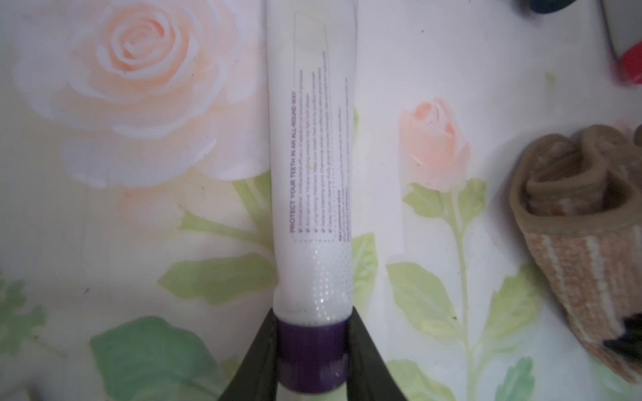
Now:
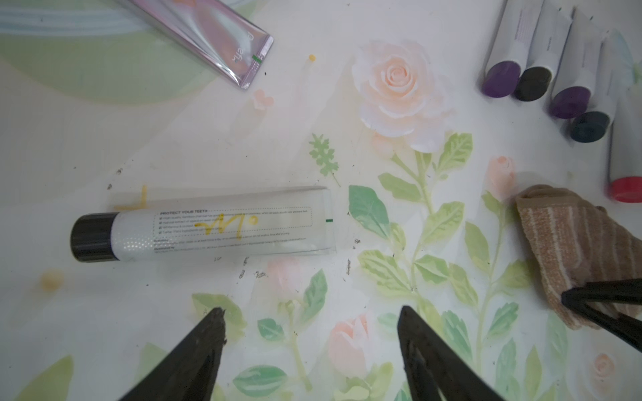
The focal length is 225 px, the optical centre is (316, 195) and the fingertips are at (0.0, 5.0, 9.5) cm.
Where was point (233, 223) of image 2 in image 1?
out of view
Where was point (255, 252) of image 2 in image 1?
out of view
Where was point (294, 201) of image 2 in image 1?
out of view
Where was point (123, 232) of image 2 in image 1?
out of view
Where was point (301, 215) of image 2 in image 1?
out of view
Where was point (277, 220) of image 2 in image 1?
out of view
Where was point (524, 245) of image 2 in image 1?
[514, 245]
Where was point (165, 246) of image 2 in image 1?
out of view
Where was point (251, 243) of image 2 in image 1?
out of view
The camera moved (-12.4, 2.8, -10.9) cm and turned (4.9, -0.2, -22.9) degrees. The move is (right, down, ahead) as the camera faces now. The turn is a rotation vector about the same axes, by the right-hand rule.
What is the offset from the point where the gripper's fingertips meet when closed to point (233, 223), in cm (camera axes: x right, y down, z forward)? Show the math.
Same point in image 1: out of view, so can't triangulate
Depth ~ 15.1 cm
Right of the camera = (x - centre x) * depth / focal length = (233 - 316) * 15.1 / 225 = -5.6 cm
Down from the camera = (y - centre y) * depth / focal length = (223 - 195) * 15.1 / 225 = 1.9 cm
Offset = (right, down, depth) - fingertips = (-5.6, 1.9, 15.1) - (0.0, 5.0, 9.5) = (-5.6, -3.1, 5.6) cm
If I closed now, would that point be between the fingertips? no
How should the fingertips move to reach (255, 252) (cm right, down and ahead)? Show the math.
Same point in image 1: out of view, so can't triangulate
Depth ~ 15.8 cm
Right of the camera ~ -4.3 cm
Down from the camera ~ 3.8 cm
Offset = (right, down, depth) - fingertips = (-4.3, 3.8, 15.8) - (0.0, 5.0, 9.5) = (-4.3, -1.2, 6.3) cm
If I closed now, would that point be between the fingertips? no
